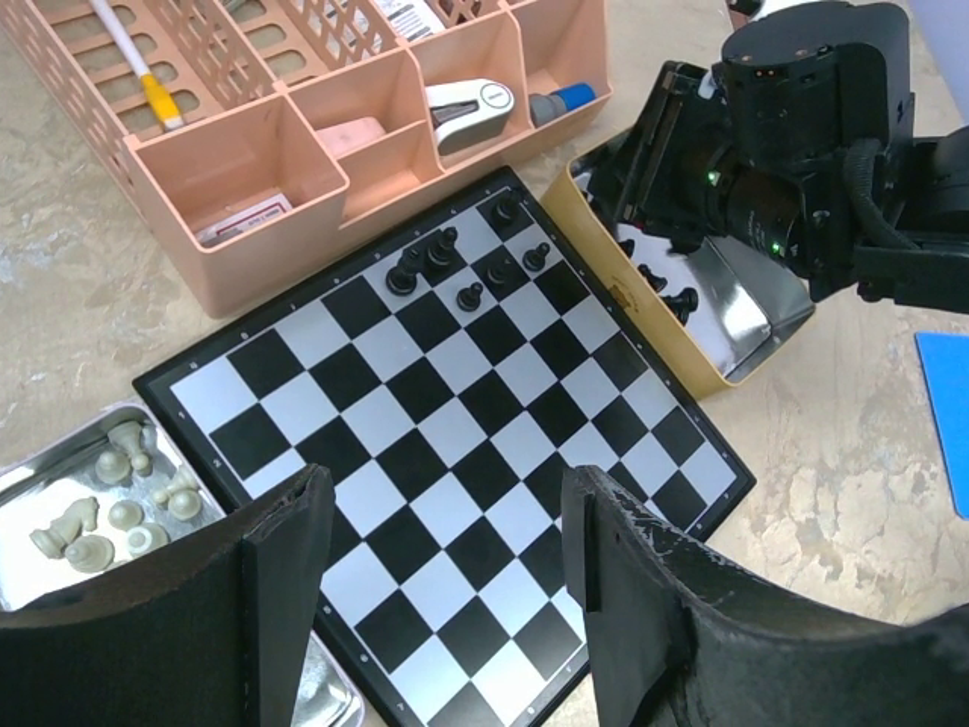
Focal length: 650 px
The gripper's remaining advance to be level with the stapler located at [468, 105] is 33.0 cm.
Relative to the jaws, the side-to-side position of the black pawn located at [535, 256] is 3.9 cm to the right.
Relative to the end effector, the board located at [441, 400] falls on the left.
